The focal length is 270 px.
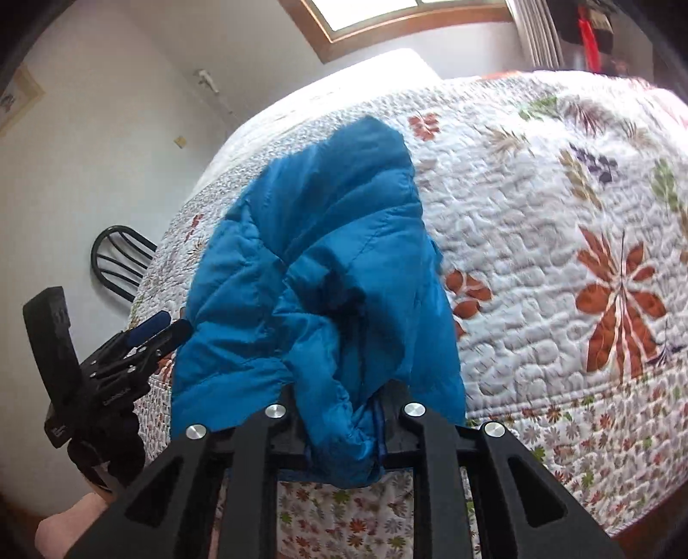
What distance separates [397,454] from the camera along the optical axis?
0.06 meters

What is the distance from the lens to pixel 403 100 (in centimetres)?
42.5

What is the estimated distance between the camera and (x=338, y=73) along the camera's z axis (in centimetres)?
86.8

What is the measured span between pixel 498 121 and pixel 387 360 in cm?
39.6

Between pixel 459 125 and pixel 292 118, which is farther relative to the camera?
pixel 292 118

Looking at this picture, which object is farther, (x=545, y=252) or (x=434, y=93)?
(x=434, y=93)

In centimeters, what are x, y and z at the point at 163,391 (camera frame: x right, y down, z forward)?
(-30.3, 16.5, 34.7)

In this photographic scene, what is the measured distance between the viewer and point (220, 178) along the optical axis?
2.352 ft

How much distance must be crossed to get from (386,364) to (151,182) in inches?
69.48

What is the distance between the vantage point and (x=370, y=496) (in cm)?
15.9

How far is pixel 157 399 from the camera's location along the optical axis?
348 millimetres

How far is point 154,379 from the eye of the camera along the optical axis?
0.38 metres

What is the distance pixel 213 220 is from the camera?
21.84 inches

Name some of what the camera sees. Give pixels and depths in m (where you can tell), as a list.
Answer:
- jacket (310,280)
- bed (559,215): 0.179 m
- black chair (121,258): 0.986 m

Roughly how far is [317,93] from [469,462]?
1.07 metres

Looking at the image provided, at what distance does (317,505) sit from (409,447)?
0.18 metres

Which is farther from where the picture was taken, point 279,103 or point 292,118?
point 279,103

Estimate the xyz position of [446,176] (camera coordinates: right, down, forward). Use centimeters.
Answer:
(12.2, -13.9, 27.5)
